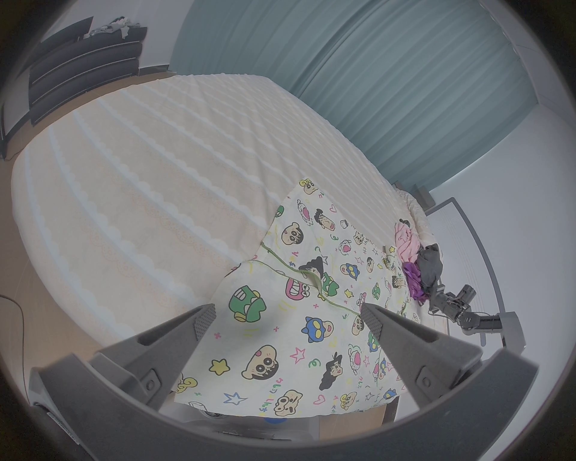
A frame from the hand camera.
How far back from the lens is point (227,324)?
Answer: 15.9 centimetres
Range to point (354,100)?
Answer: 101.5 centimetres
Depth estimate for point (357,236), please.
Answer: 41.5 centimetres
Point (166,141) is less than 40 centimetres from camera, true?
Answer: Yep
